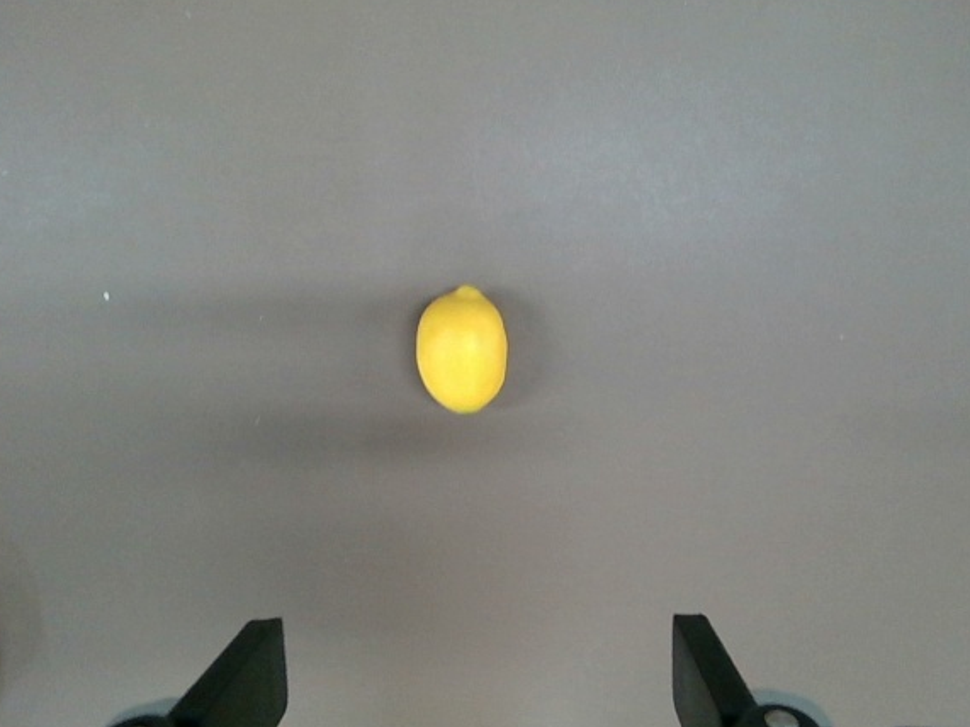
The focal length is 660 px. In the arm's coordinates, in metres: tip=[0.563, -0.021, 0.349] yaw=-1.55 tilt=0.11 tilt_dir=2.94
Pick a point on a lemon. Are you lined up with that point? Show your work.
Lemon: at (459, 333)
Where the gripper would land: (514, 365)
Gap right in the image ~ -0.036 m
Gap up in the image ~ 0.032 m
Image right, in the arm's axes = (cos(yaw), sin(yaw)) = (cos(-1.55), sin(-1.55)) = (0.021, -1.000)
Image up, in the arm's axes = (-sin(yaw), cos(yaw)) = (1.000, 0.021)
Move = gap right * image right + gap up * image up = -0.036 * (0.021, -1.000) + 0.032 * (1.000, 0.021) = (0.031, 0.037) m
New position = tip + move = (0.563, -0.021) + (0.031, 0.037) = (0.594, 0.016) m
Distance to move = sqrt(0.031**2 + 0.037**2) = 0.048 m
Lined up (within 0.02 m)? 0.048 >= 0.02, so no
